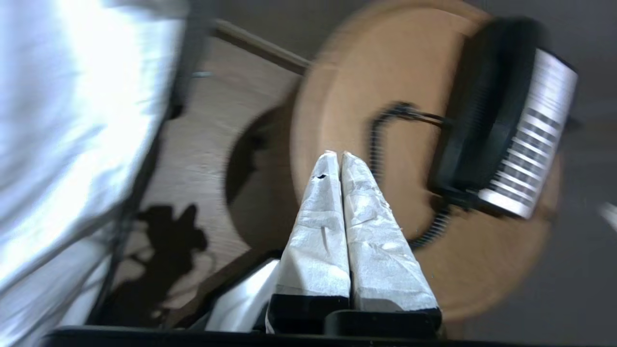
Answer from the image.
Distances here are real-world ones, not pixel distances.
straight-line distance point (415, 155) to point (476, 125) = 7.5 cm
camera-to-point (476, 125) distance = 36.9 cm
point (50, 112) distance from lens = 21.8 cm
foreground pick, point (44, 175) vs point (312, 130) = Point (44, 175)
estimated depth of point (117, 173) = 29.3 cm
point (567, 48) depth estimate = 58.1 cm
